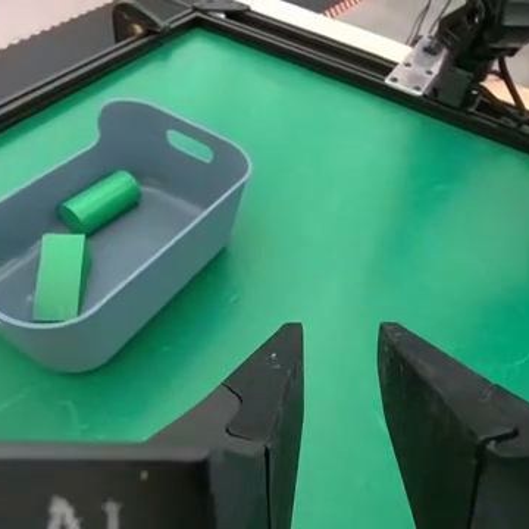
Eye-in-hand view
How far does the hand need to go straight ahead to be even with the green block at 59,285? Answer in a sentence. In the gripper's forward direction, the gap from the tips to the green block at 59,285 measures 0.221 metres.
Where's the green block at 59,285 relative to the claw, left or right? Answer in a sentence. The side of the gripper that the green block at 59,285 is on is the left.
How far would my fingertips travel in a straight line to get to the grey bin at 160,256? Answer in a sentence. Measured from the fingertips, the grey bin is 0.205 metres away.
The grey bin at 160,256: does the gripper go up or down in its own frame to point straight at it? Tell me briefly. Go down.
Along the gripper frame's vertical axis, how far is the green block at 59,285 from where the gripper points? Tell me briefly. You'd move 0.073 metres down.
